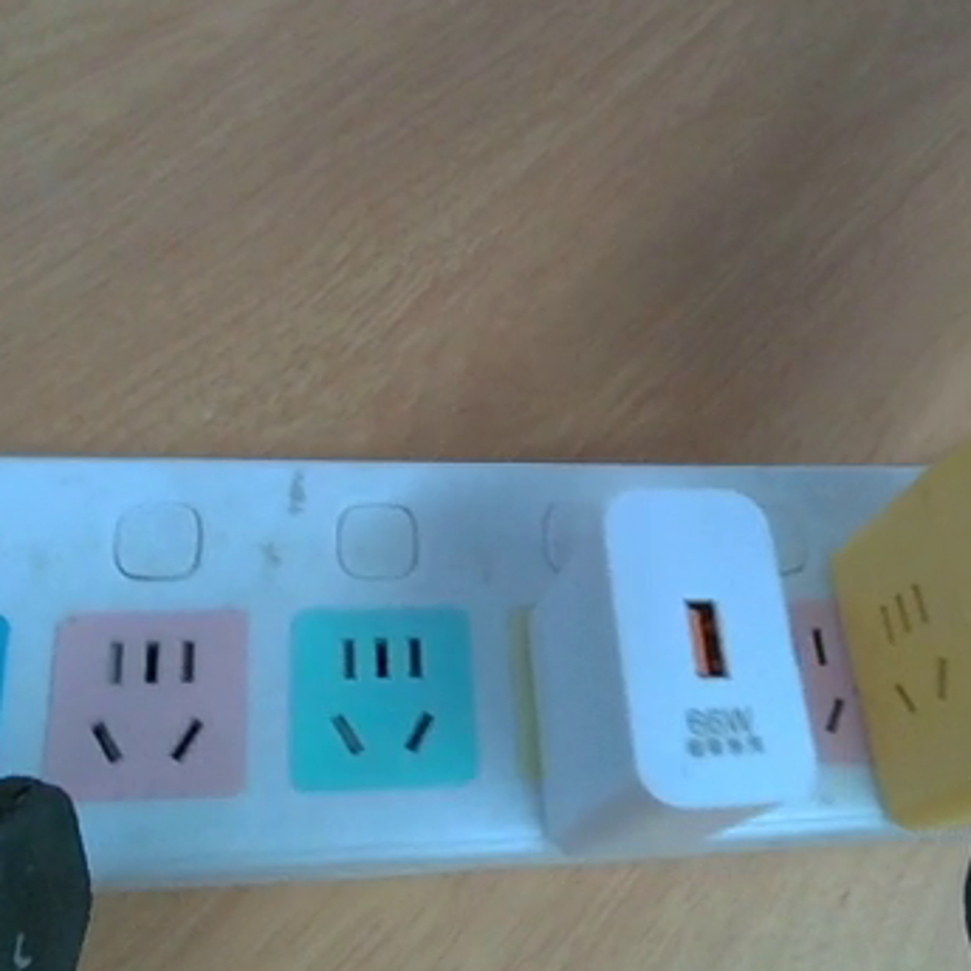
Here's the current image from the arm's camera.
Prompt: The arm sets a ruler down so it separates the white adapter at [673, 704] from the pink outlet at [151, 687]. Which side of the ruler is the white adapter on in the image, left or right?
Response: right

Prompt: In a horizontally flipped copy of this photo, which side would the white adapter be on compared with the pink outlet, left or right?
Response: left

